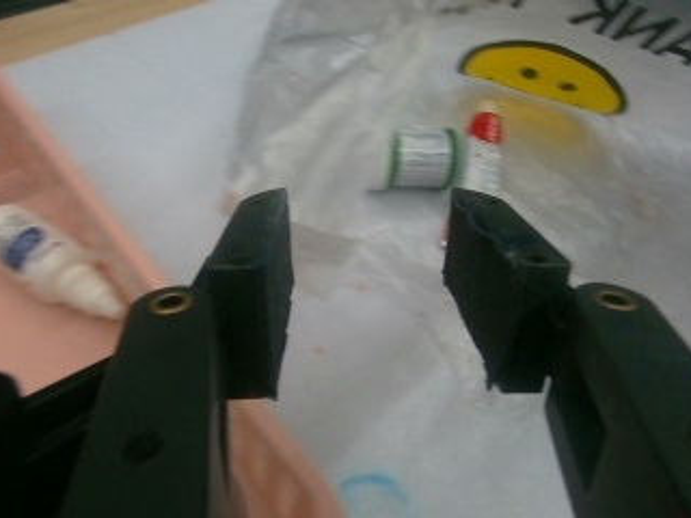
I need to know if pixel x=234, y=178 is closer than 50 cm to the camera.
Yes.
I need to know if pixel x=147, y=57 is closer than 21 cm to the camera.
No.
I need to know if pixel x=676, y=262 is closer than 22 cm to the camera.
No.
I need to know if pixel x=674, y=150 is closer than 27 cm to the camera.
No.
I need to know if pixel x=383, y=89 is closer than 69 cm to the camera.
Yes.
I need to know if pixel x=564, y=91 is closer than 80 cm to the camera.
Yes.
